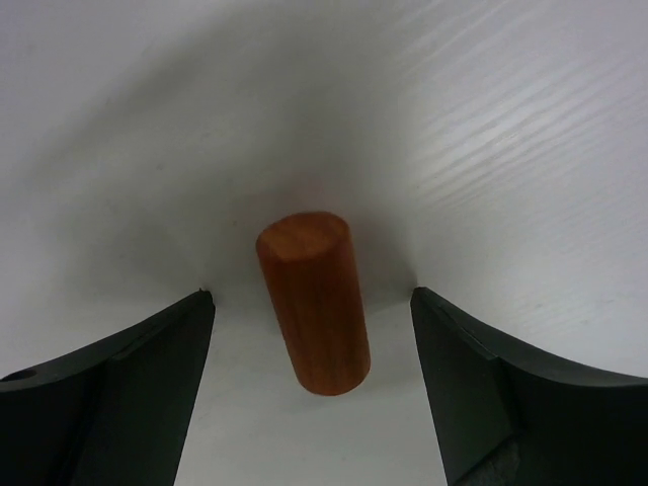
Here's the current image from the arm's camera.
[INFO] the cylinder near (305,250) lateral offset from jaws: 0.1cm to the left
